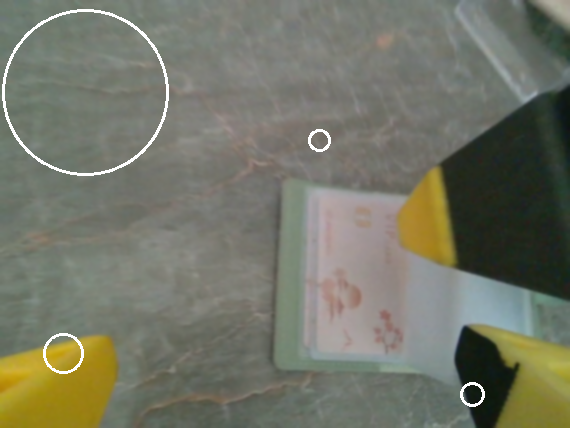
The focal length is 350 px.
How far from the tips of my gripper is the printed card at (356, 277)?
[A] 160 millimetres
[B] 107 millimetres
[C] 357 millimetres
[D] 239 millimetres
B
